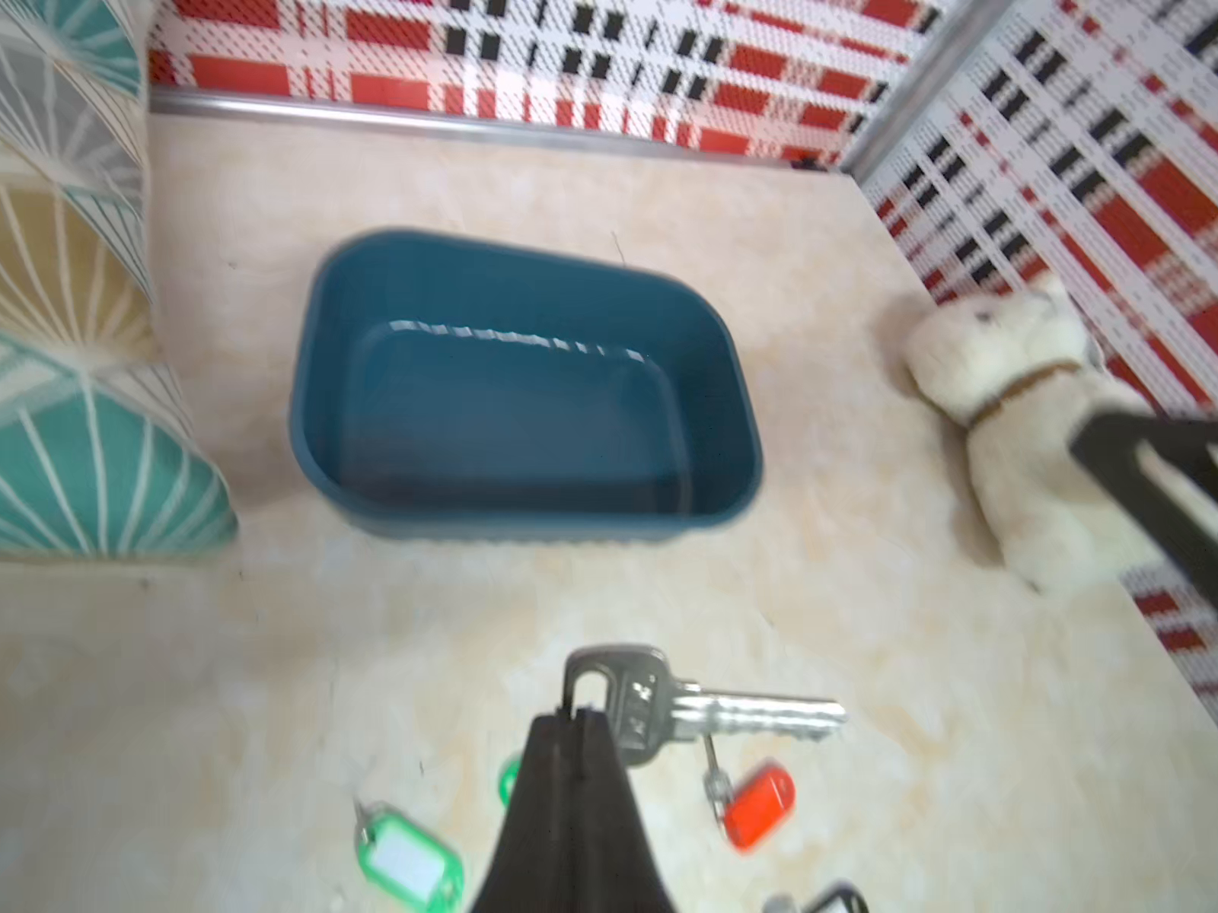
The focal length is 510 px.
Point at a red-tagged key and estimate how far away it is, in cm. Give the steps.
Pixel: (760, 806)
Opposite edges: (727, 834), (790, 777)
Apparent size = √((790 - 727)² + (834 - 777)²) = 85 px
True size ≈ 4.6 cm
Distance from the camera = focal length · true size / apparent size = 510 · 4.6 / 85 = 27.6 cm
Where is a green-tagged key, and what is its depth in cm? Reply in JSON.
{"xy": [409, 863], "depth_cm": 21.9}
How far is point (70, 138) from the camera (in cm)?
21.1
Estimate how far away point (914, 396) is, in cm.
47.1
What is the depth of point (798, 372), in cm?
43.9
